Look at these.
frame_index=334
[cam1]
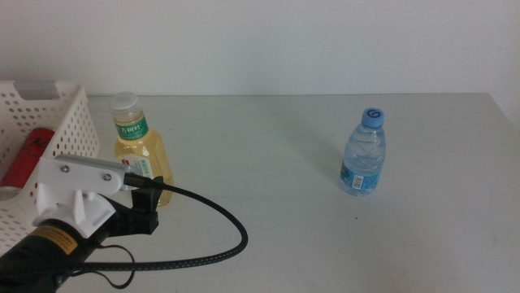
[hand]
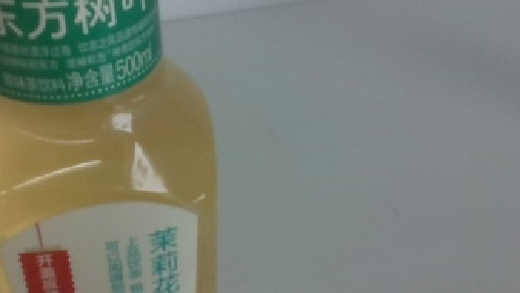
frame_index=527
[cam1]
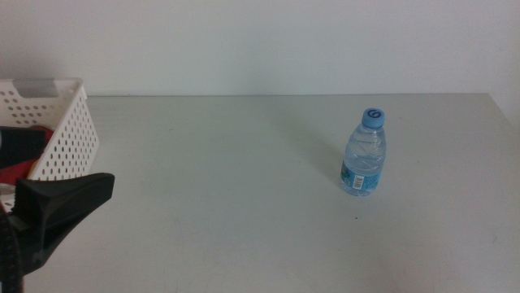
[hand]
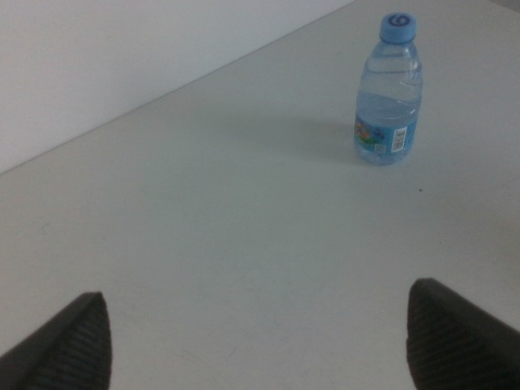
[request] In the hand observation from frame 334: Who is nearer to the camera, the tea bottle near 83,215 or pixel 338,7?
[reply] The tea bottle near 83,215
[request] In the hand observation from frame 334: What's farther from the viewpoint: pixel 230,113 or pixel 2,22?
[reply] Pixel 230,113
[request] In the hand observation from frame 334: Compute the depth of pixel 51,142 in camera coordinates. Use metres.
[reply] Around 0.141 metres
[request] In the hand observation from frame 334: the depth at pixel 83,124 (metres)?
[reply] Around 0.142 metres
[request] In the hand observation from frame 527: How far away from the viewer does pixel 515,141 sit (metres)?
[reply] Around 0.560 metres
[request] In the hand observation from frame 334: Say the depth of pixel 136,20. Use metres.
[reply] Around 0.143 metres
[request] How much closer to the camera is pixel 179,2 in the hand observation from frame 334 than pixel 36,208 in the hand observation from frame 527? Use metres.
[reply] 0.081 metres
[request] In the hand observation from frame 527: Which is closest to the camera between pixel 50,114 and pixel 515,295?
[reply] Pixel 515,295
